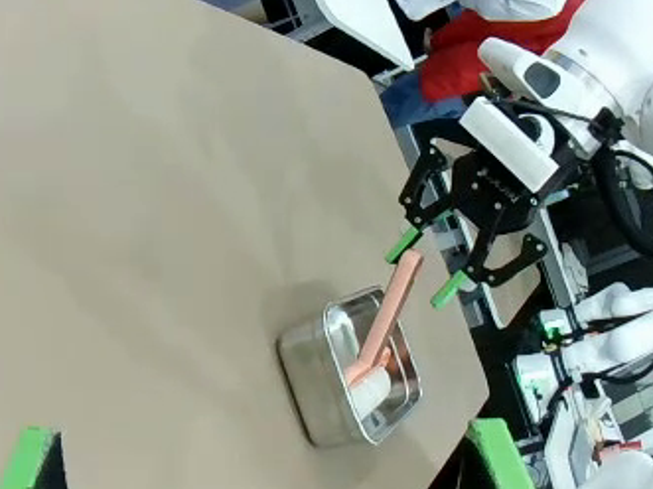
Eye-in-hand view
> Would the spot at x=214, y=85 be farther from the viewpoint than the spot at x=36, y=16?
yep
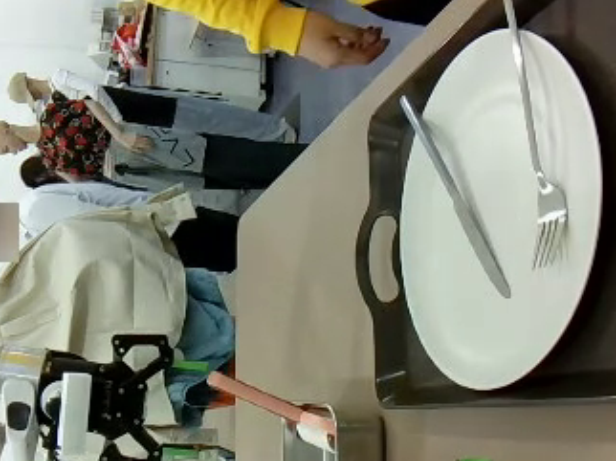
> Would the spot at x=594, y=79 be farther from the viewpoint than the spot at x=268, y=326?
nope
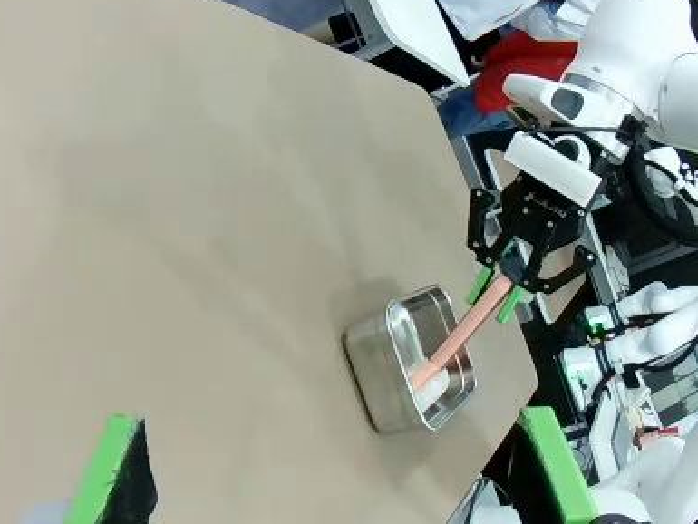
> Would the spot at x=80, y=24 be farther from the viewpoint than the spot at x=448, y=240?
nope
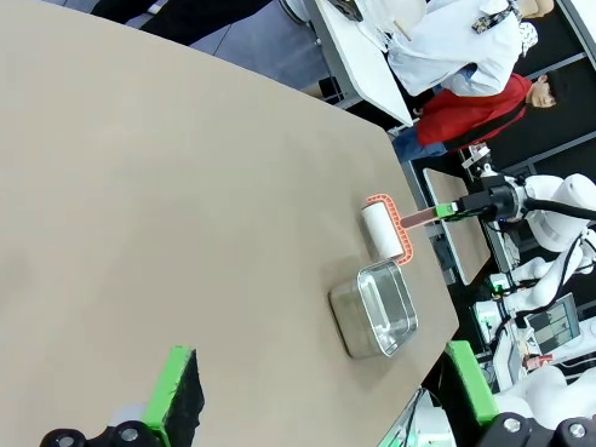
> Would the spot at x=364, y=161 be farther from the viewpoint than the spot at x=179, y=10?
nope
